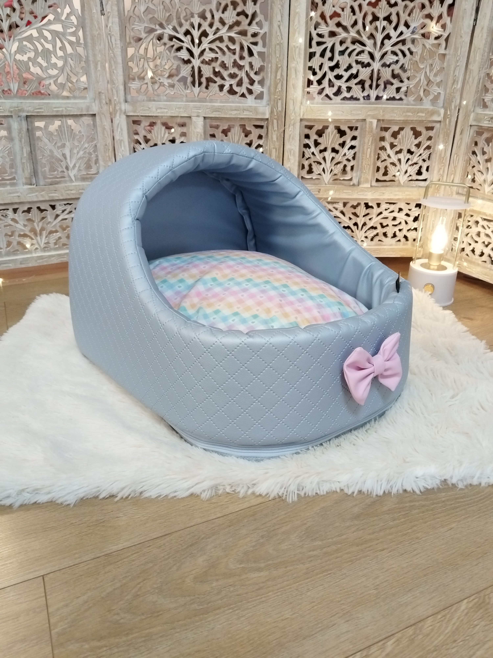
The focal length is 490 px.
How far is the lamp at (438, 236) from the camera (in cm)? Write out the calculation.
Opposite edges: (459, 183), (438, 304)
Physical span ≈ 31.0 cm
Span in pixels = √((459 − 438)² + (304 − 183)²) = 123 px
Depth = focal length × physical span / span in pixels = 490 × 31.0 / 123 = 123.5 cm
